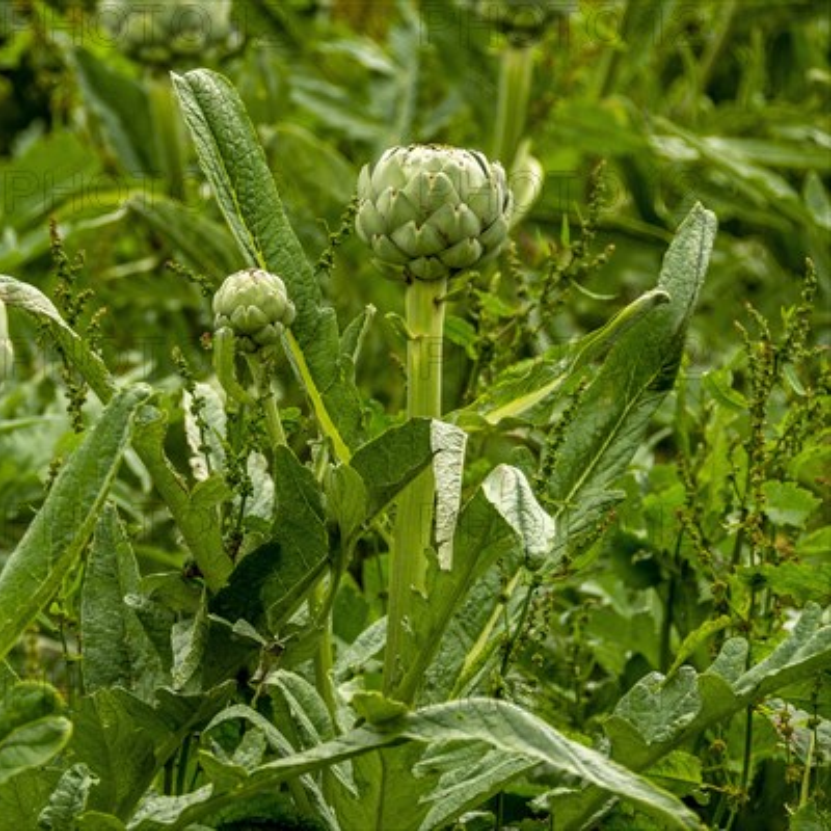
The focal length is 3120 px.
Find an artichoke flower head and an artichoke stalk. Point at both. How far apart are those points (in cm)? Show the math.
Artichoke flower head: pixel (433, 210), depth ≈ 193.1 cm
Artichoke stalk: pixel (426, 254), depth ≈ 194.7 cm
Offset in the image plane ≈ 2.6 cm
Depth offset = 194.7 − 193.1 = 1.6 cm
Distance = √(offset in the image plane² + depth offset²) = √(2.6² + 1.6²) = 3.1 cm
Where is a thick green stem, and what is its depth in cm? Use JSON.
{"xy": [422, 485], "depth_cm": 195.3}
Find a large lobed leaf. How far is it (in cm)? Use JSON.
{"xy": [269, 239], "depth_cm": 201.9}
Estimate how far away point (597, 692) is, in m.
2.320
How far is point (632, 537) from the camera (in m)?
2.349
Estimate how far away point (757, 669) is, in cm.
188.0
